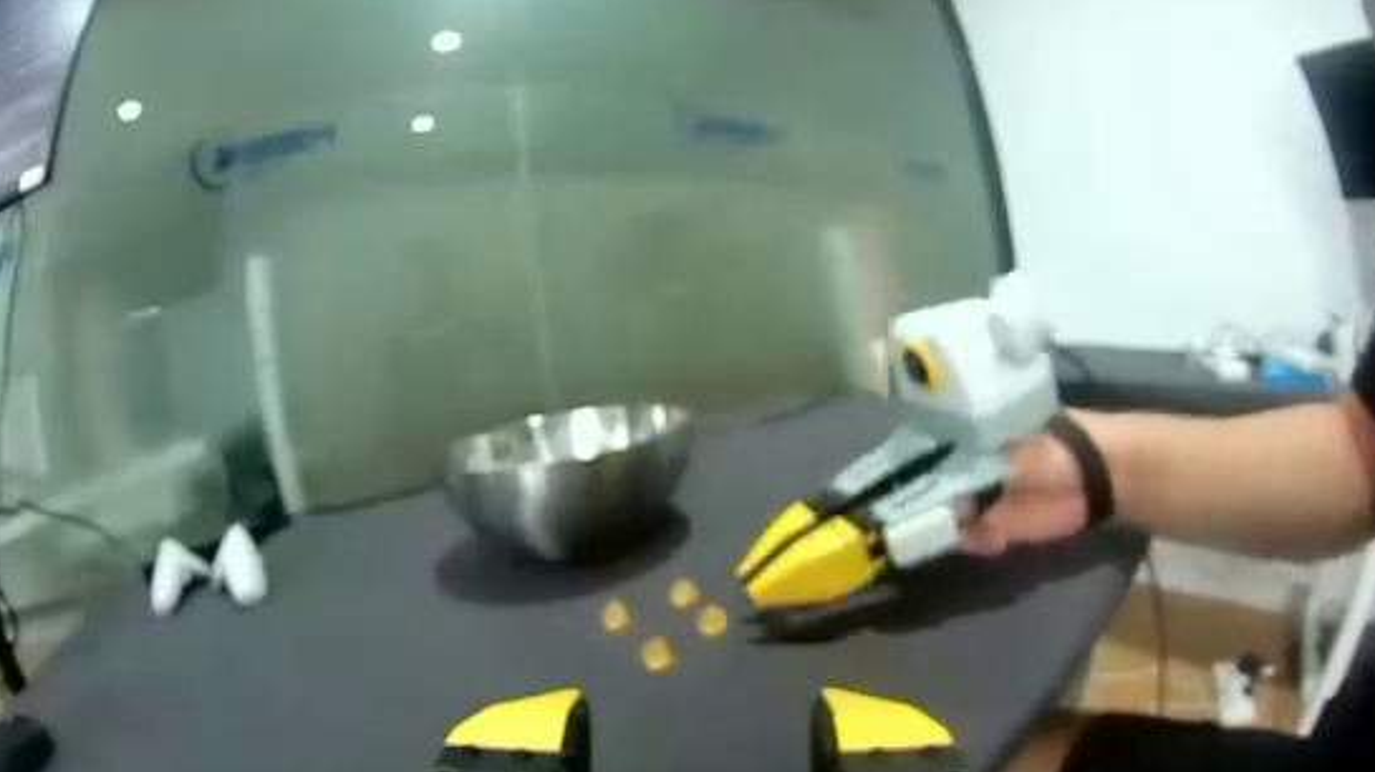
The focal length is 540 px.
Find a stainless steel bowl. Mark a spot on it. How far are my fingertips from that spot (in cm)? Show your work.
Where the fingertips would meet: pixel (691, 646), depth ≈ 12.4 cm
Stainless steel bowl: pixel (561, 485), depth ≈ 30.7 cm
Ahead = object depth - fingertip depth = 30.7 - 12.4 = 18.3 cm
Right of the fingertips ≈ -8.0 cm
Down from the fingertips ≈ -2.4 cm
Straight-line distance = sqrt(ahead^2 + right^2 + down^2) = sqrt(18.3^2 + (-8.0)^2 + (-2.4)^2) = 20.1 cm
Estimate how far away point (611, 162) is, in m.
0.780
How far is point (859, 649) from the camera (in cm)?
23.1
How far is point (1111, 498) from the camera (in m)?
0.236
